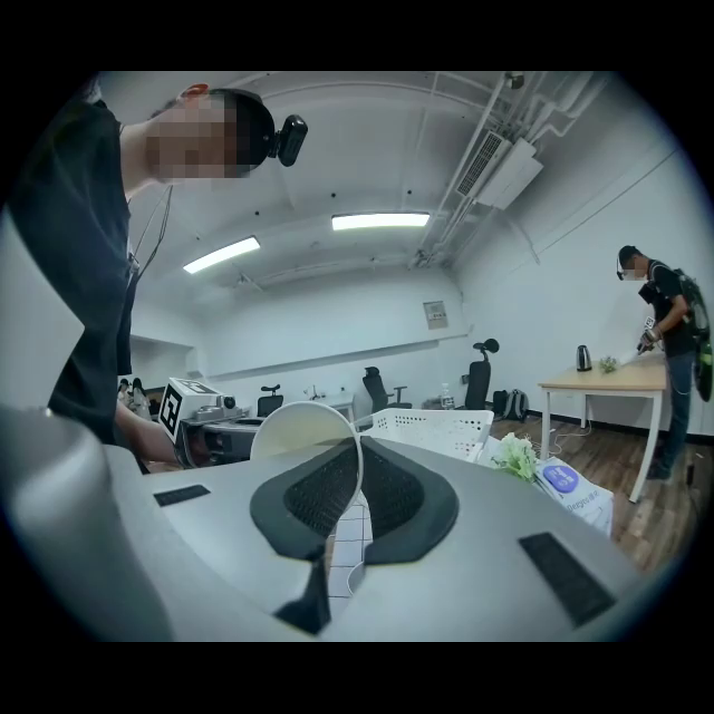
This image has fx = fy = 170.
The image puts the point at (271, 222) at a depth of 180 centimetres.
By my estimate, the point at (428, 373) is 310 centimetres from the camera.
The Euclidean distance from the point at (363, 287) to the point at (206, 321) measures 354 centimetres.
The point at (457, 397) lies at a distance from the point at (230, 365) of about 466 centimetres.
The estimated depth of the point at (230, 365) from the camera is 295 centimetres.
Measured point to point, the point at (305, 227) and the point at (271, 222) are 48 centimetres apart.
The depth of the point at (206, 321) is 299 centimetres.
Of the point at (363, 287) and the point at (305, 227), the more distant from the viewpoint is the point at (363, 287).
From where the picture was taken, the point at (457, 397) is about 306 centimetres away.
